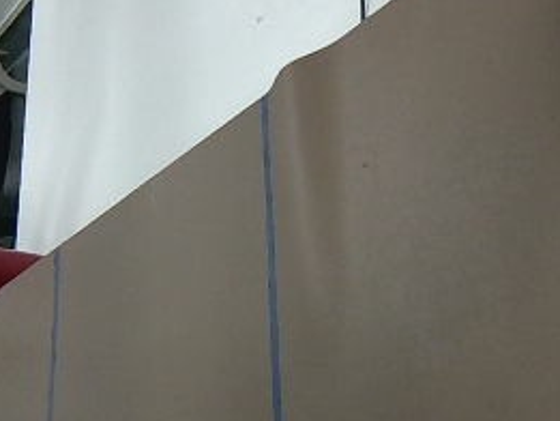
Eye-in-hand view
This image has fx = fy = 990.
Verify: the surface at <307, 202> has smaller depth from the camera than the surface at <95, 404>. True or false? True.
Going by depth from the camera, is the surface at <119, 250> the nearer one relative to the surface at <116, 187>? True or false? True.
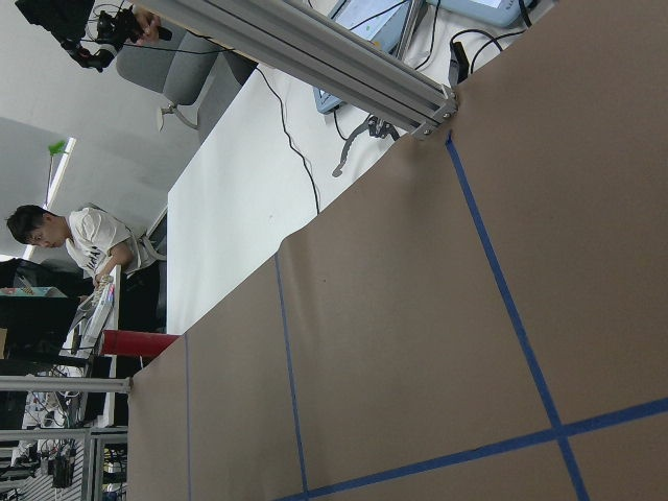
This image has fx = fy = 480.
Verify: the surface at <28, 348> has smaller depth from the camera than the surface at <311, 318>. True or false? False.
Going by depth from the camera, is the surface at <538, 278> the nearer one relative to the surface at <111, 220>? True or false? True.
